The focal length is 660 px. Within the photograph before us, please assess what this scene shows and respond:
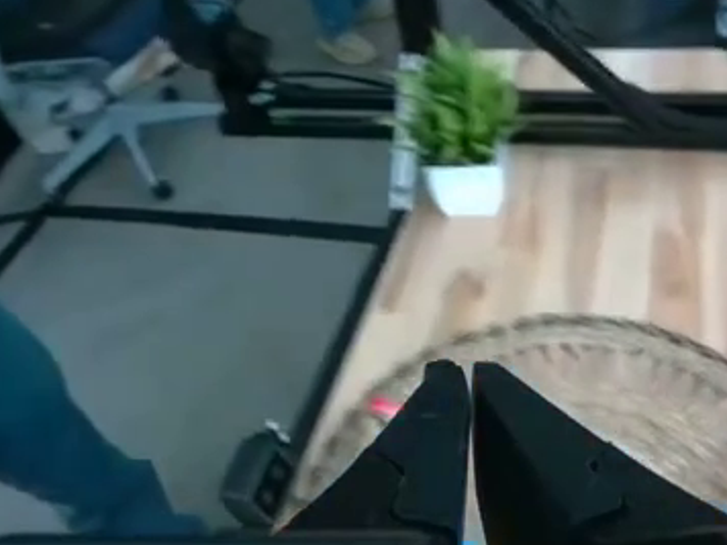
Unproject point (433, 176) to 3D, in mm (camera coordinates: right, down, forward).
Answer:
(64, -86, 596)

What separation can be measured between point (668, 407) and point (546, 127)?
1.095 feet

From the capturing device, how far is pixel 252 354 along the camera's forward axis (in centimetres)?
165.1

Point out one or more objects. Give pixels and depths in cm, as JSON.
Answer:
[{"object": "mat", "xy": [625, 411], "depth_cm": 45.8}]

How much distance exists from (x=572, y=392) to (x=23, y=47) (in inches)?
74.29

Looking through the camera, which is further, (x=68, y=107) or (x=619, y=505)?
(x=68, y=107)

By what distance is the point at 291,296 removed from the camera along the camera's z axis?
68.95 inches

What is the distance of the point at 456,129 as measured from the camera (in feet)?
1.811

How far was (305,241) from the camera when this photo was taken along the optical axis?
1.889m

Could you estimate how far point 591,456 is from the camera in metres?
0.071

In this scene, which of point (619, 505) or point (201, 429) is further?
point (201, 429)

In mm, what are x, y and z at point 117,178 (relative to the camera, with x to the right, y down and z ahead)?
(-830, -319, 2333)

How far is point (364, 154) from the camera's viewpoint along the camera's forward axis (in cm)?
210.8

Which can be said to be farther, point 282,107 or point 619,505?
point 282,107

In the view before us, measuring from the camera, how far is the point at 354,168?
2068 millimetres

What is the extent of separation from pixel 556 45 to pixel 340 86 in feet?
0.964

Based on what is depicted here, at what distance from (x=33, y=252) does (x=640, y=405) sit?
6.857ft

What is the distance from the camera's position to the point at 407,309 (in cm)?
57.5
